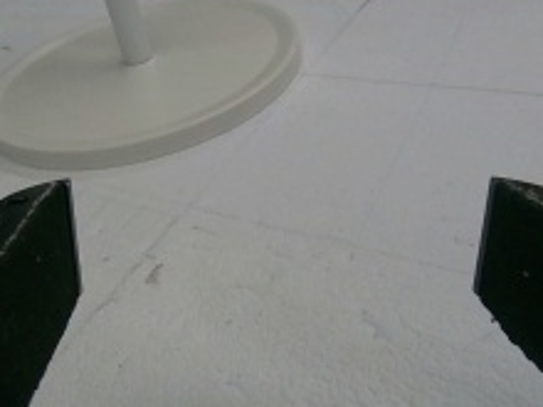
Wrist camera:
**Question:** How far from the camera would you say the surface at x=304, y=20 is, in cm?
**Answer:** 37.8

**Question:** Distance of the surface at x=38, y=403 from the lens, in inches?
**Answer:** 6.5

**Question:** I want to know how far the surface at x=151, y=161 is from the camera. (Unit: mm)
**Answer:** 266

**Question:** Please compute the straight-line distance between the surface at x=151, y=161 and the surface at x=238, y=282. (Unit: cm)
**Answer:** 9.8

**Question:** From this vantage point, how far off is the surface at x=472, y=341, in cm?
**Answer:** 16.6

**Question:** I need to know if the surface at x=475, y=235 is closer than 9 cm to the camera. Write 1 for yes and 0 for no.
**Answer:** 0

